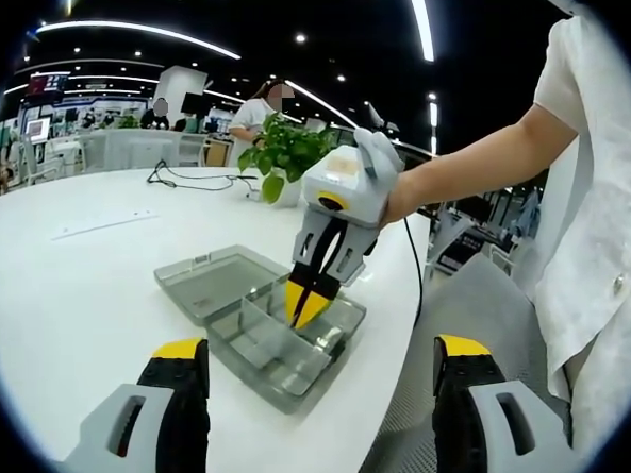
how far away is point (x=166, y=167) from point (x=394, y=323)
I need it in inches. 45.2 in
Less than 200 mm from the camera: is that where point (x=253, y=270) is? Nope
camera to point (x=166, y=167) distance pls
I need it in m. 0.899 m
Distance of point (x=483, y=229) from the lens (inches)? 99.1 in
